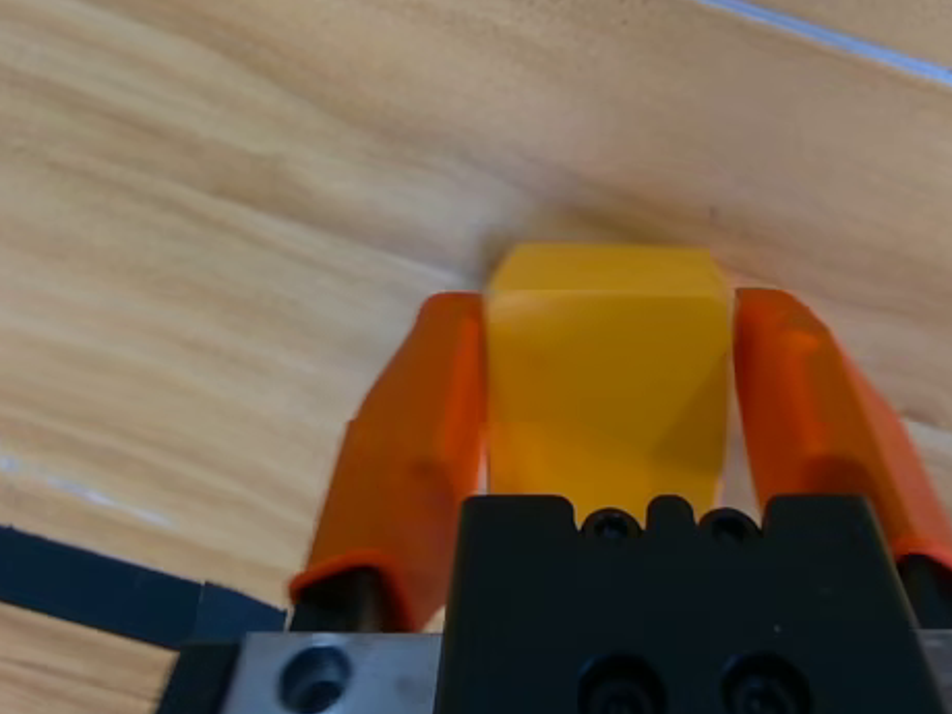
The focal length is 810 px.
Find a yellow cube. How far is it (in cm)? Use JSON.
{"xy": [607, 338], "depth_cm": 13.1}
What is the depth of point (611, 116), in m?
0.157
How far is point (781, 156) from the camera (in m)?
0.158
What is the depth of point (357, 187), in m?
0.162
